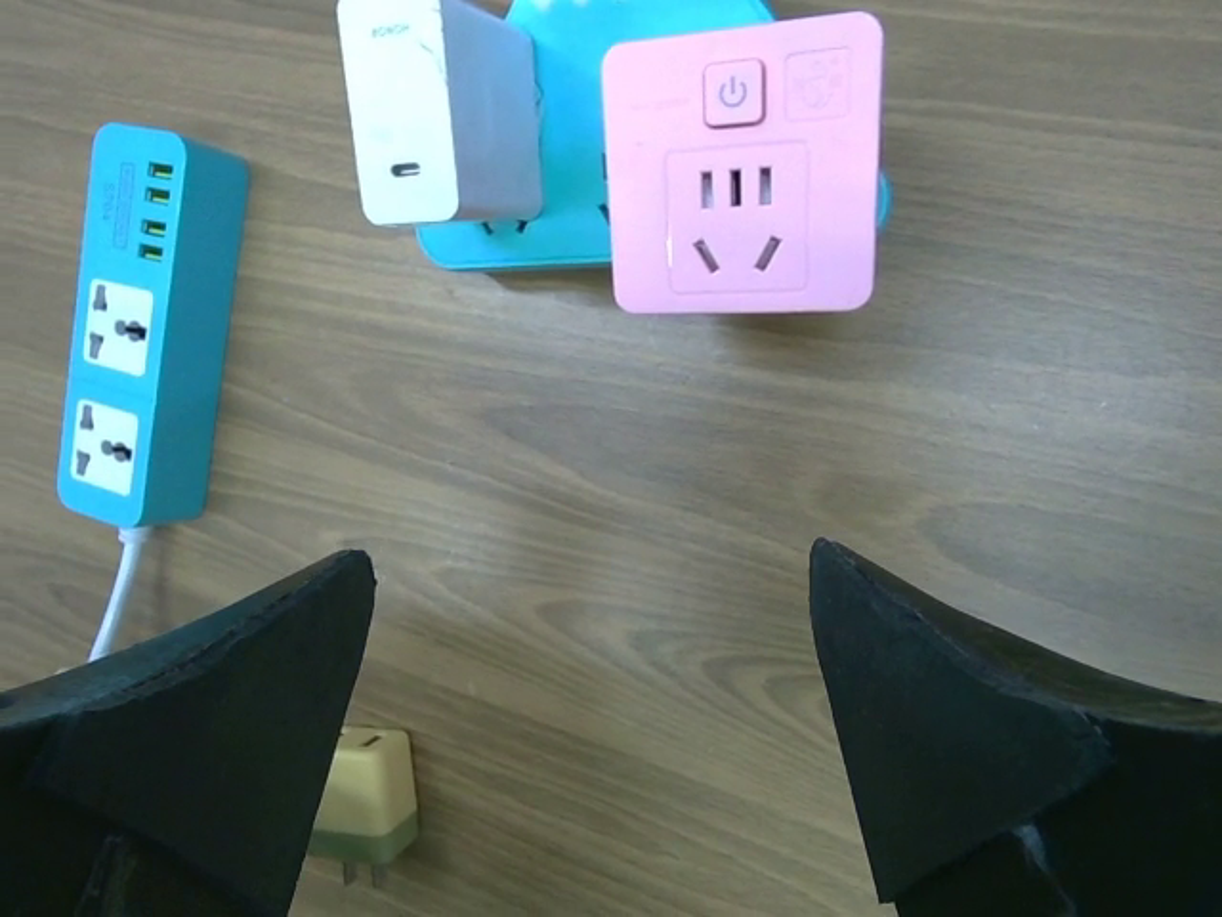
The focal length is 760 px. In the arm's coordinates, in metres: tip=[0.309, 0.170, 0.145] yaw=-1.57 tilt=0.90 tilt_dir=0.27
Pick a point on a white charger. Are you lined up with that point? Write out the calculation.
White charger: pixel (440, 75)
Spot straight below the gripper: (713, 512)
Error right in the picture ≈ -0.044 m
Error up in the picture ≈ 0.112 m
Picture right, in the arm's axes = (cos(yaw), sin(yaw)) = (cos(-1.57), sin(-1.57)) = (0.001, -1.000)
Picture up, in the arm's axes = (-sin(yaw), cos(yaw)) = (1.000, 0.001)
Move = error right × picture right + error up × picture up = -0.044 × (0.001, -1.000) + 0.112 × (1.000, 0.001) = (0.112, 0.044) m
Goal = tip + move = (0.309, 0.170) + (0.112, 0.044) = (0.421, 0.214) m
Length of the move = √(0.112² + 0.044²) = 0.120 m
Lined up (within 0.02 m)? 0.120 ≥ 0.02, so no
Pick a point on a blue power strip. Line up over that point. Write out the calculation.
Blue power strip: pixel (167, 195)
Spot straight below the gripper: (713, 512)
Error right in the picture ≈ -0.204 m
Error up in the picture ≈ 0.123 m
Picture right, in the arm's axes = (cos(yaw), sin(yaw)) = (cos(-1.57), sin(-1.57)) = (0.001, -1.000)
Picture up, in the arm's axes = (-sin(yaw), cos(yaw)) = (1.000, 0.001)
Move = error right × picture right + error up × picture up = -0.204 × (0.001, -1.000) + 0.123 × (1.000, 0.001) = (0.123, 0.204) m
Goal = tip + move = (0.309, 0.170) + (0.123, 0.204) = (0.432, 0.374) m
Length of the move = √(0.123² + 0.204²) = 0.238 m
Lined up before moving (within 0.02 m)? 0.238 ≥ 0.02, so no
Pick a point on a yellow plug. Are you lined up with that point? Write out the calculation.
Yellow plug: pixel (367, 822)
Spot straight below the gripper: (713, 512)
Error right in the picture ≈ -0.130 m
Error up in the picture ≈ -0.118 m
Picture right, in the arm's axes = (cos(yaw), sin(yaw)) = (cos(-1.57), sin(-1.57)) = (0.001, -1.000)
Picture up, in the arm's axes = (-sin(yaw), cos(yaw)) = (1.000, 0.001)
Move = error right × picture right + error up × picture up = -0.130 × (0.001, -1.000) + (-0.118) × (1.000, 0.001) = (-0.118, 0.130) m
Goal = tip + move = (0.309, 0.170) + (-0.118, 0.130) = (0.191, 0.300) m
Length of the move = √((-0.118)² + 0.130²) = 0.176 m
Lined up (within 0.02 m)? 0.176 ≥ 0.02, so no
